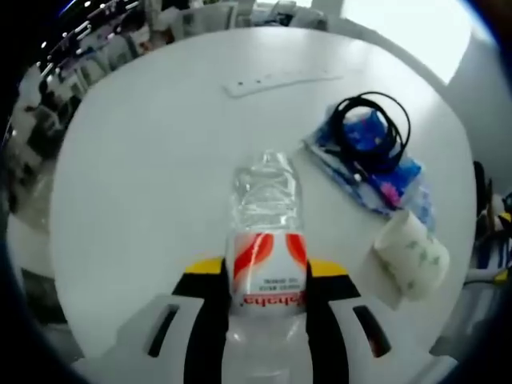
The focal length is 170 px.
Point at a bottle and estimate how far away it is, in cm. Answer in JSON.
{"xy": [266, 255], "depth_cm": 8.6}
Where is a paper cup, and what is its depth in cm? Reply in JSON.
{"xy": [398, 254], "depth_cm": 10.8}
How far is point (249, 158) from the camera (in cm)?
18.7
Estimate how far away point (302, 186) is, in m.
0.176
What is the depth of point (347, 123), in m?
0.194
